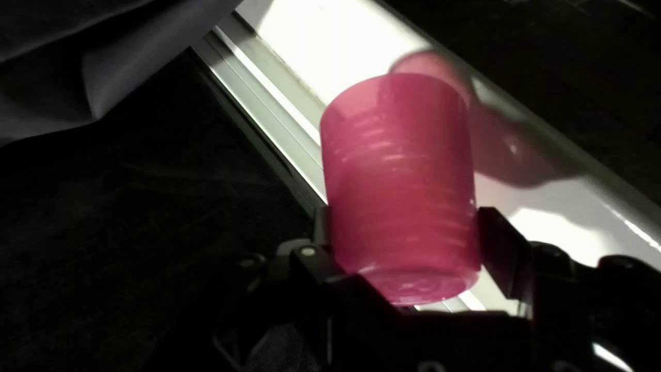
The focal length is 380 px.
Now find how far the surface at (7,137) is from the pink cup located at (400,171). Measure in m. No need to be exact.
0.26 m
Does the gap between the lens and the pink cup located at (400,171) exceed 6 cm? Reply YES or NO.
YES
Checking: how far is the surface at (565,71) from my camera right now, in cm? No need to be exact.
24 cm
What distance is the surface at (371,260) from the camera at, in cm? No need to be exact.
14 cm
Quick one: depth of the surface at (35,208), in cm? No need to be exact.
31 cm
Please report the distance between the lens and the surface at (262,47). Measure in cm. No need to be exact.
34 cm
